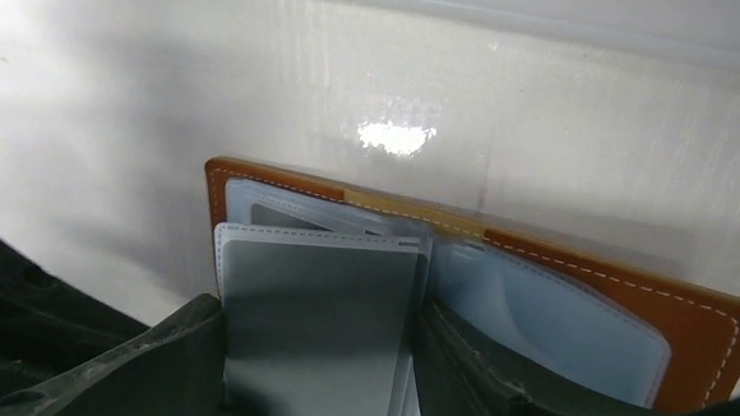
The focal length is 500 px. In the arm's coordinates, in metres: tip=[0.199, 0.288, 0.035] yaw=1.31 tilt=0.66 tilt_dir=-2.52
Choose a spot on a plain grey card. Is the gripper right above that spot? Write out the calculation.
Plain grey card: pixel (315, 300)
Where the gripper would land: (320, 307)
Offset right in the picture ≈ 0.003 m
Offset up in the picture ≈ 0.008 m
Picture right, in the arm's axes = (cos(yaw), sin(yaw)) = (cos(1.31), sin(1.31)) = (0.258, 0.966)
Picture up, in the arm's axes = (-sin(yaw), cos(yaw)) = (-0.966, 0.258)
Move = offset right × picture right + offset up × picture up = 0.003 × (0.258, 0.966) + 0.008 × (-0.966, 0.258) = (-0.007, 0.005) m
Goal = tip + move = (0.199, 0.288) + (-0.007, 0.005) = (0.192, 0.293) m
Distance to move = √((-0.007)² + 0.005²) = 0.009 m
Lined up (within 0.02 m)? 0.009 < 0.02, so yes
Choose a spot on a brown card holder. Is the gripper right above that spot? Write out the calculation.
Brown card holder: pixel (698, 319)
Where the gripper would land: (320, 307)
Offset right in the picture ≈ 0.092 m
Offset up in the picture ≈ 0.016 m (measured in the arm's xy plane; from this camera angle, the point appears below the landing spot)
Picture right, in the arm's axes = (cos(yaw), sin(yaw)) = (cos(1.31), sin(1.31)) = (0.258, 0.966)
Picture up, in the arm's axes = (-sin(yaw), cos(yaw)) = (-0.966, 0.258)
Move = offset right × picture right + offset up × picture up = 0.092 × (0.258, 0.966) + 0.016 × (-0.966, 0.258) = (0.008, 0.093) m
Goal = tip + move = (0.199, 0.288) + (0.008, 0.093) = (0.207, 0.381) m
Distance to move = √(0.008² + 0.093²) = 0.093 m
Lined up (within 0.02 m)? 0.093 ≥ 0.02, so no
